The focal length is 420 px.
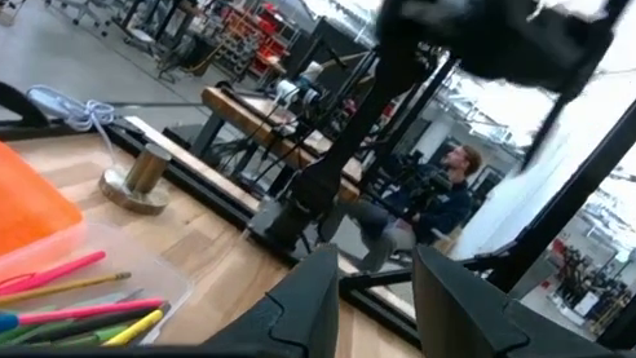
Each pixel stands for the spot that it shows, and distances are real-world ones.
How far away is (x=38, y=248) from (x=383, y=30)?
352mm

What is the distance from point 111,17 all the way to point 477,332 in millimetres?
5924

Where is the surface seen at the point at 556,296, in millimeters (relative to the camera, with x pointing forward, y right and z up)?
(4741, 2838, -1399)

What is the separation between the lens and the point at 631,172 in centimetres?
431.9

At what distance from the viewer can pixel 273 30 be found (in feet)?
16.409

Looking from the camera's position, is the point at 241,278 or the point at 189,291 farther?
the point at 241,278

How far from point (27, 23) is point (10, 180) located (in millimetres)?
4336

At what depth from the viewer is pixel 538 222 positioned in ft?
2.260

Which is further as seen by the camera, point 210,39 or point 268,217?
point 210,39

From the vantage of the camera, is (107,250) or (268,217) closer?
(107,250)

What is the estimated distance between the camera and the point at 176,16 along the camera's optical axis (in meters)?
5.132

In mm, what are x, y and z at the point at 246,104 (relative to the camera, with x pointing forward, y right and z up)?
(1976, -328, 345)

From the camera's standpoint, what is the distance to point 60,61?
3.586 metres

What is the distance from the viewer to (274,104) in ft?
7.985

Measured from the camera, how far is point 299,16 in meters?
4.940

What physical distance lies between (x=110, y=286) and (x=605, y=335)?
816mm

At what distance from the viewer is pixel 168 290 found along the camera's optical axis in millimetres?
460

